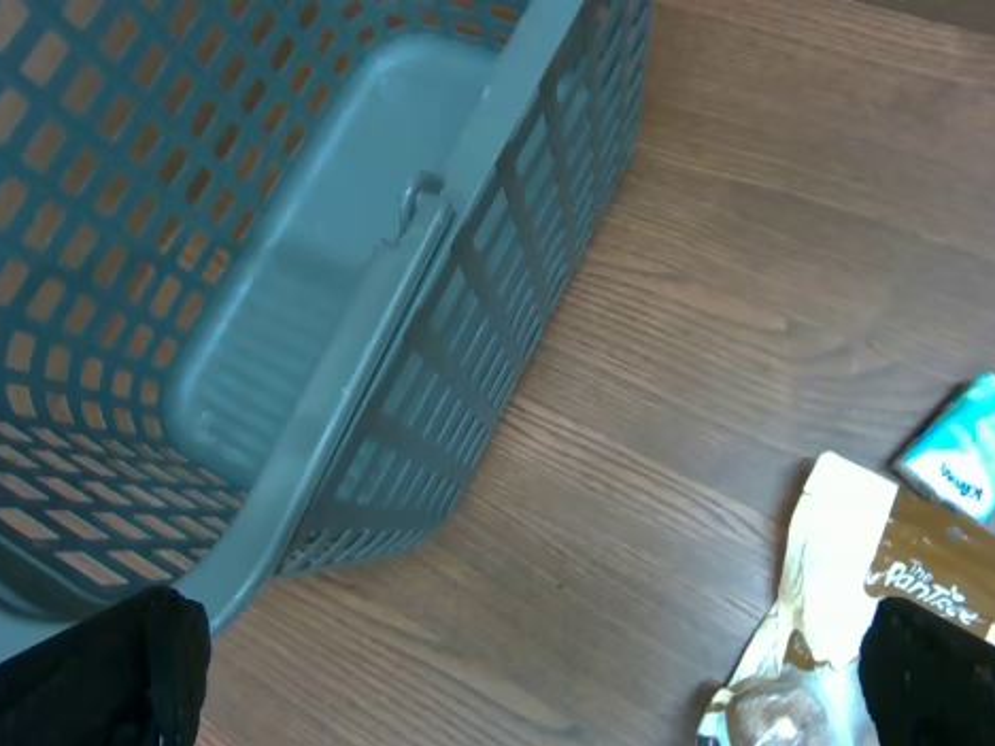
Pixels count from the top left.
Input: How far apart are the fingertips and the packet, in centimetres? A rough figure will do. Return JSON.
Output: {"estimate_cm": 38}
